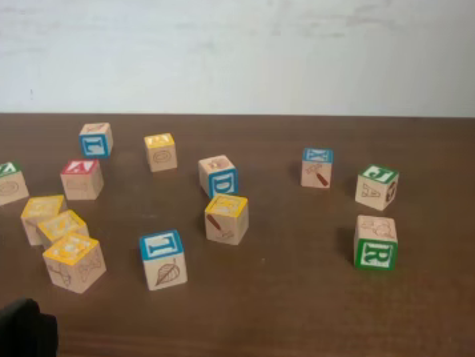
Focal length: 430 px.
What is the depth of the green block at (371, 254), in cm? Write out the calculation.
Physical size ≈ 3.1 cm
Edge pixels: (357, 253), (397, 256)
Apparent size = √((397 - 357)² + (256 - 253)²) = 40 px
Distance = focal length × physical size / apparent size = 430 × 3.1 / 40 = 33.3 cm
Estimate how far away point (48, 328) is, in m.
0.092
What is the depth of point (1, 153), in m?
0.530
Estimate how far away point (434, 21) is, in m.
0.559
